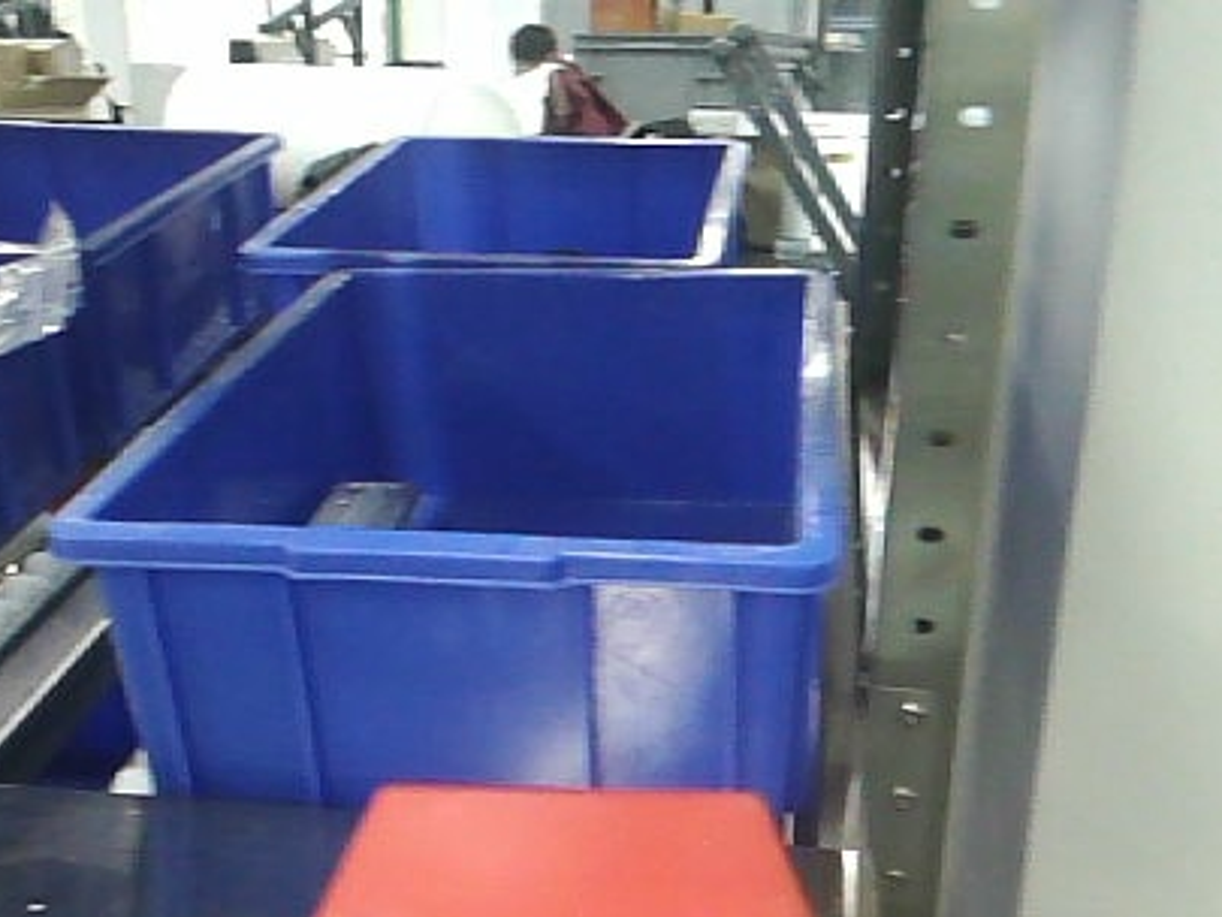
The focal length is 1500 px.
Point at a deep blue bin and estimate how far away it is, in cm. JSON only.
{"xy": [432, 203], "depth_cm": 145.4}
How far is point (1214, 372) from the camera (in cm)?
78.0
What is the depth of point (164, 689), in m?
0.69
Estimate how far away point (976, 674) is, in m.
1.00
